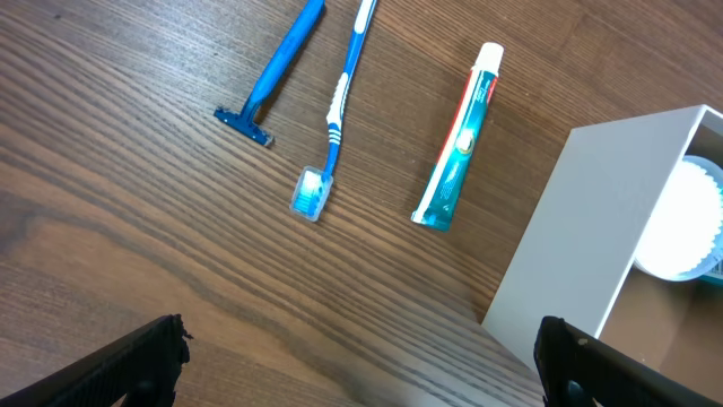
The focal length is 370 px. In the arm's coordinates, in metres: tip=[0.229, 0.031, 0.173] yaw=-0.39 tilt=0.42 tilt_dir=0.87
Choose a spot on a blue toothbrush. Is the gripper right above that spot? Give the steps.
Blue toothbrush: at (314, 182)
Where the gripper would land: (327, 234)
Offset right in the image: about -0.010 m
Offset up in the image: about 0.039 m
Image right, in the arm's axes = (cos(yaw), sin(yaw)) = (cos(-0.39), sin(-0.39)) = (0.925, -0.380)
Image up, in the arm's axes = (-sin(yaw), cos(yaw)) = (0.380, 0.925)
Move = offset right * image right + offset up * image up = -0.010 * (0.925, -0.380) + 0.039 * (0.380, 0.925) = (0.006, 0.040) m
Goal = tip + move = (0.229, 0.031) + (0.006, 0.040) = (0.235, 0.071) m
Length of the move = sqrt(0.006^2 + 0.040^2) = 0.040 m
Lined up (within 0.02 m)? 0.040 >= 0.02, so no
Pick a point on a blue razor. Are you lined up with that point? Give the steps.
Blue razor: at (240, 120)
Where the gripper would land: (327, 234)
Offset right in the image: about -0.062 m
Offset up in the image: about 0.083 m
Image right, in the arm's axes = (cos(yaw), sin(yaw)) = (cos(-0.39), sin(-0.39)) = (0.925, -0.380)
Image up, in the arm's axes = (-sin(yaw), cos(yaw)) = (0.380, 0.925)
Move = offset right * image right + offset up * image up = -0.062 * (0.925, -0.380) + 0.083 * (0.380, 0.925) = (-0.026, 0.100) m
Goal = tip + move = (0.229, 0.031) + (-0.026, 0.100) = (0.203, 0.131) m
Length of the move = sqrt((-0.026)^2 + 0.100^2) = 0.103 m
Lined up (within 0.02 m)? 0.103 >= 0.02, so no
